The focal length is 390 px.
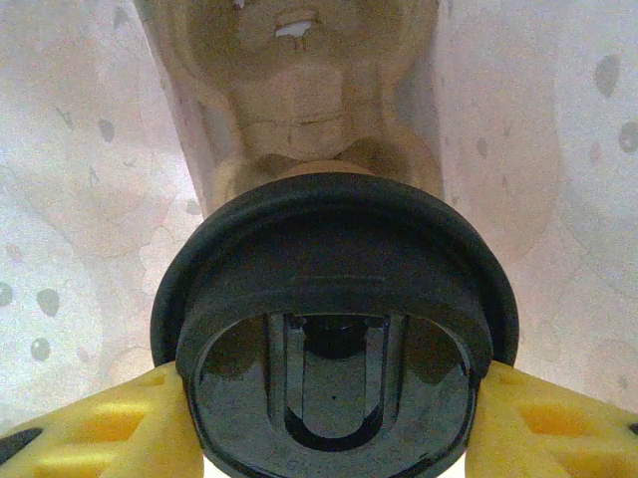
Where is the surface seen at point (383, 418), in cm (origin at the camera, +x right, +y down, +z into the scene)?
(1.2, 3.7, 8.1)

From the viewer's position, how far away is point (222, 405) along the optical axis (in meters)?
0.079

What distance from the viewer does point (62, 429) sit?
0.064 metres

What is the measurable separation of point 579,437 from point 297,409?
0.050m

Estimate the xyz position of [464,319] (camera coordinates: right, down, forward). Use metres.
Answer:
(0.026, 0.015, 0.072)

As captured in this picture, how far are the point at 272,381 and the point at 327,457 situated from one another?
0.023 m

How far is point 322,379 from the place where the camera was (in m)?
0.078

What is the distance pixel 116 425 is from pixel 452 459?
0.069 meters

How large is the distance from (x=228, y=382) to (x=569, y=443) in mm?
59

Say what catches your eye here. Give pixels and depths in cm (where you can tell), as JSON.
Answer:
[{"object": "takeout coffee", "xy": [334, 239], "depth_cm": 7.6}, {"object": "moulded pulp tray", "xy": [299, 80]}]

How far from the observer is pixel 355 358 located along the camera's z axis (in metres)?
0.076

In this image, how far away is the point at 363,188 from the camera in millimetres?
79

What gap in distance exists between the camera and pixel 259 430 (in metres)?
0.082

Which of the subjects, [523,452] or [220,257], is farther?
[220,257]

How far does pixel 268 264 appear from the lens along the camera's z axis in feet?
0.242

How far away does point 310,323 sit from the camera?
74mm

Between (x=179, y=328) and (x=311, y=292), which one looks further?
(x=179, y=328)
